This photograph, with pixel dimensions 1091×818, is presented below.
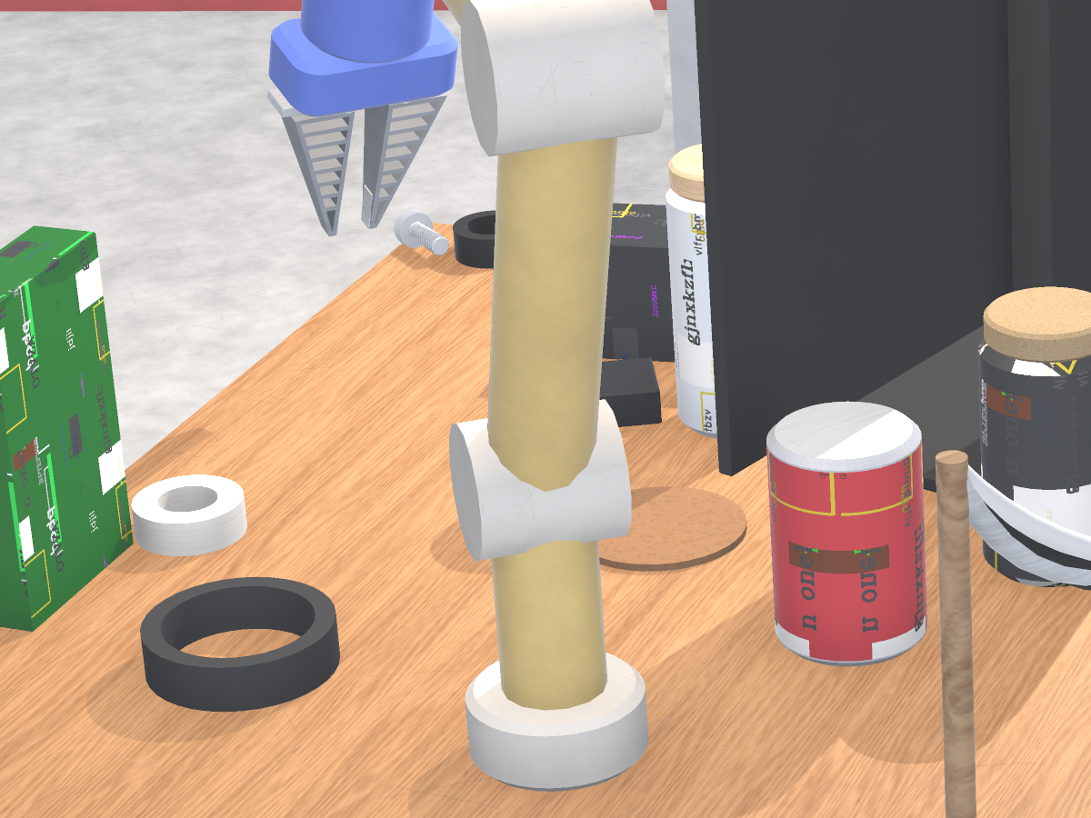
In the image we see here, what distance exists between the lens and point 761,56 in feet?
6.077

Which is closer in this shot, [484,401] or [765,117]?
[765,117]

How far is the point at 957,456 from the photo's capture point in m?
1.518

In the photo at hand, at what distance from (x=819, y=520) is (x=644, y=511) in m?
0.210

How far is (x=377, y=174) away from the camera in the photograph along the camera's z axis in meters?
2.169

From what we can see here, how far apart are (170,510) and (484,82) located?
568 millimetres

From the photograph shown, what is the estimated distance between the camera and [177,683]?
6.176 ft

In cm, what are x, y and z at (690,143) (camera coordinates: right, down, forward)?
(15.7, -28.9, 424.8)

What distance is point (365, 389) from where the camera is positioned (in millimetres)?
2220

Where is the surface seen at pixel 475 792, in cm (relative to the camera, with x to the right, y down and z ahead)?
(-3.2, 17.6, 179.3)

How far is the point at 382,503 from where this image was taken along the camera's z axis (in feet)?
6.825

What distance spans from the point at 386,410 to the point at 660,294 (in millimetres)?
168

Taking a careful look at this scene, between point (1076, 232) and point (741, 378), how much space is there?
0.847 feet

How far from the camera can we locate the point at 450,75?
6.986 feet

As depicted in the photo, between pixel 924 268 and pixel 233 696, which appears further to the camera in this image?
pixel 924 268

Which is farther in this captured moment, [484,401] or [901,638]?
[484,401]

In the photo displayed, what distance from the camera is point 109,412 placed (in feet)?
6.614
